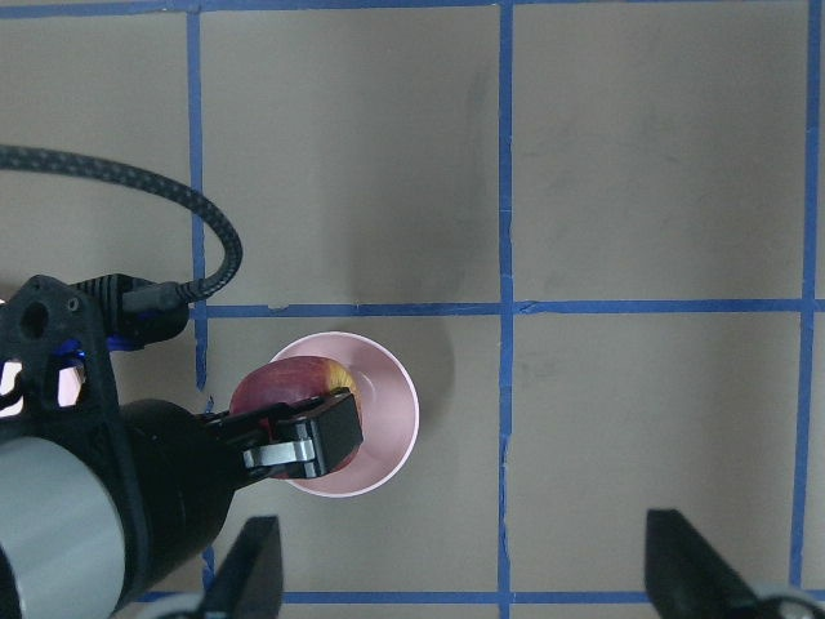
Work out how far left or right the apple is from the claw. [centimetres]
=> 7.7 left
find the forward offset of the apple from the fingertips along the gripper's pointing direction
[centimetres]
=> 16.3
